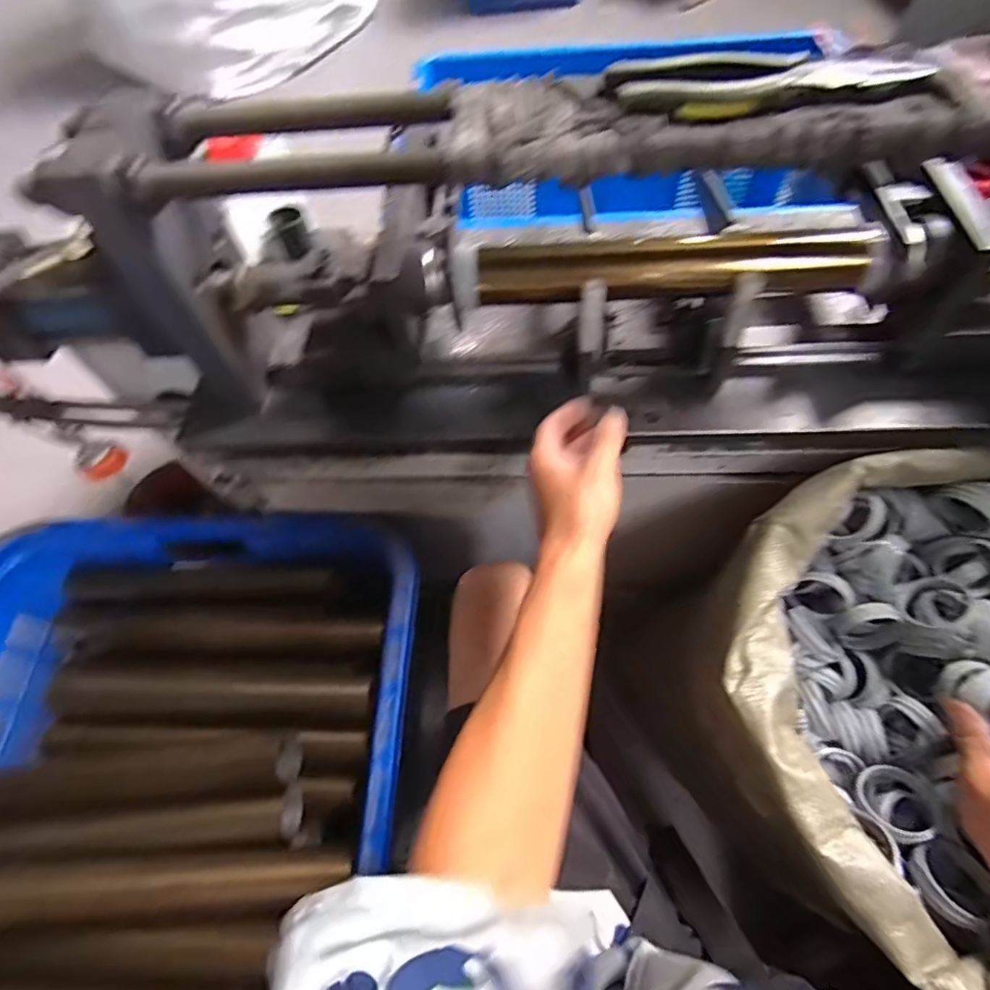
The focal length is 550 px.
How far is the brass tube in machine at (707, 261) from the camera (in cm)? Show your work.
Opposite edges: (477, 271), (875, 256)
Physical size ≈ 35.9 cm
Apparent size = sqrt((875 - 477)^2 + (271 - 256)^2) = 398 px
Distance = focal length * physical size / apparent size = 550 * 35.9 / 398 = 49.6 cm
